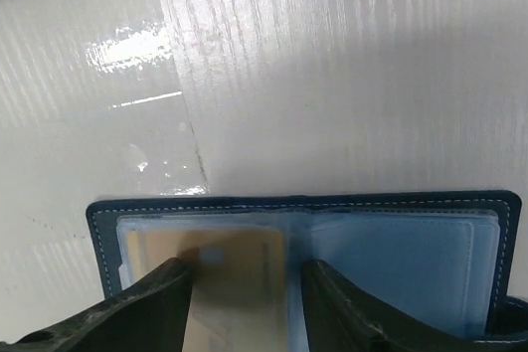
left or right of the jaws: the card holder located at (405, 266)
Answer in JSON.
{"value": "right"}
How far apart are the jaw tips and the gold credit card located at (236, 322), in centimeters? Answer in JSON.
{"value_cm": 2.4}
